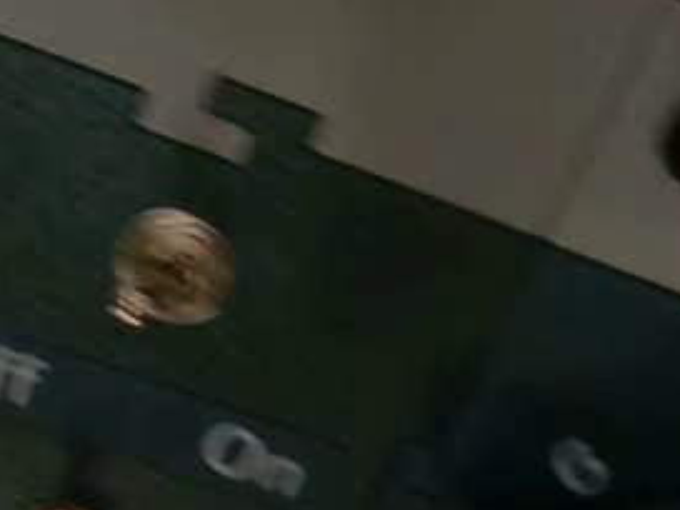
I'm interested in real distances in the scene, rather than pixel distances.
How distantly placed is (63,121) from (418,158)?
52 millimetres

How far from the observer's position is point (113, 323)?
16.2cm

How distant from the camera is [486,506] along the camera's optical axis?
17.8 centimetres

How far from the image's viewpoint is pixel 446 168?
16.1 centimetres

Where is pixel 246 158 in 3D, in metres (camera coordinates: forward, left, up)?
(0.157, 0.014, 0.014)

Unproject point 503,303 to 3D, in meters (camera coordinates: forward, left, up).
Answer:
(0.168, -0.025, -0.008)

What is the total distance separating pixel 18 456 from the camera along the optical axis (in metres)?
0.166

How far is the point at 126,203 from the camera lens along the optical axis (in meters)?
0.157

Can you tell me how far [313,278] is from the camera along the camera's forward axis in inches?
6.43

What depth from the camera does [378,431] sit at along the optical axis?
6.78 inches

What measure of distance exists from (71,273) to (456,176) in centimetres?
5.9

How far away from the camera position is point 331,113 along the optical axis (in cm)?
15.7

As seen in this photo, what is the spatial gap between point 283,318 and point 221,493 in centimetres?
3.2

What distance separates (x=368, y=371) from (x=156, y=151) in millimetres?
48

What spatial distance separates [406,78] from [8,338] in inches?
2.80

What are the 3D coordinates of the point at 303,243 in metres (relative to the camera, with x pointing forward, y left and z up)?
(0.162, 0.006, 0.001)

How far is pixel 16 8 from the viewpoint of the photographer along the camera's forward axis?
14.7cm

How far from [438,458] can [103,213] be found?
0.220 feet
